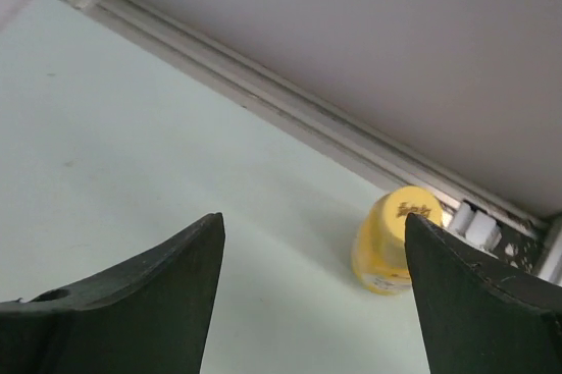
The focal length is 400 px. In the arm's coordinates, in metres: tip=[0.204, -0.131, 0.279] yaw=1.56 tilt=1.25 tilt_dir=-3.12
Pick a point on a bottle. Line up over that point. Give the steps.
Bottle: at (378, 259)
Spot straight below the gripper: (351, 286)
Error right in the picture ≈ 0.026 m
Error up in the picture ≈ 0.001 m
Picture right, in the arm's axes = (cos(yaw), sin(yaw)) = (cos(1.56), sin(1.56)) = (0.011, 1.000)
Picture up, in the arm's axes = (-sin(yaw), cos(yaw)) = (-1.000, 0.011)
Move = error right · picture right + error up · picture up = 0.026 · (0.011, 1.000) + 0.001 · (-1.000, 0.011) = (-0.001, 0.026) m
Target = tip + move = (0.204, -0.131) + (-0.001, 0.026) = (0.203, -0.105) m
Length of the move = √((-0.001)² + 0.026²) = 0.026 m
Already lined up (within 0.02 m)? 0.026 ≥ 0.02, so no
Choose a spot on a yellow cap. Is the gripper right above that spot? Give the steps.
Yellow cap: at (408, 200)
Spot straight below the gripper: (351, 286)
Error right in the picture ≈ 0.042 m
Error up in the picture ≈ 0.023 m
Picture right, in the arm's axes = (cos(yaw), sin(yaw)) = (cos(1.56), sin(1.56)) = (0.011, 1.000)
Picture up, in the arm's axes = (-sin(yaw), cos(yaw)) = (-1.000, 0.011)
Move = error right · picture right + error up · picture up = 0.042 · (0.011, 1.000) + 0.023 · (-1.000, 0.011) = (-0.023, 0.042) m
Target = tip + move = (0.204, -0.131) + (-0.023, 0.042) = (0.181, -0.089) m
Length of the move = √((-0.023)² + 0.042²) = 0.048 m
Lined up (within 0.02 m)? 0.048 ≥ 0.02, so no
